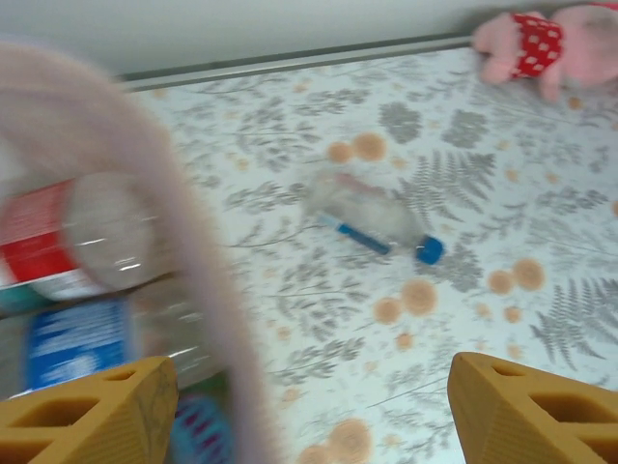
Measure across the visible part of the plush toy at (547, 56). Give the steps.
Real size ≈ 10.5 cm
Opposite edges: (544, 18), (552, 100)
Size in pixels = √((552 − 544)² + (100 − 18)²) = 82 px
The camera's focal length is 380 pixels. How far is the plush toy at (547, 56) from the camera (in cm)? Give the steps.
Distance = focal length × real size / size in pixels = 380 × 10.5 / 82 = 48.7 cm
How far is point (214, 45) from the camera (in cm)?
49.4
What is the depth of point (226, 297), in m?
0.124
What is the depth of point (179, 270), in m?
0.201
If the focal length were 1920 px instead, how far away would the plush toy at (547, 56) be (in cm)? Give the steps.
Distance = focal length × real size / size in pixels = 1920 × 10.5 / 82 = 245.9 cm
